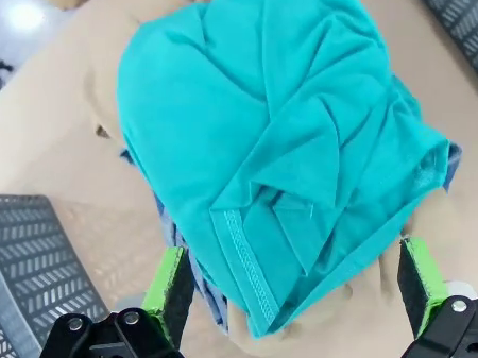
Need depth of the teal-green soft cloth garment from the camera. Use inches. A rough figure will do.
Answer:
8
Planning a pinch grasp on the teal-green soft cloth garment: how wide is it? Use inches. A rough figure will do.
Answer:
6
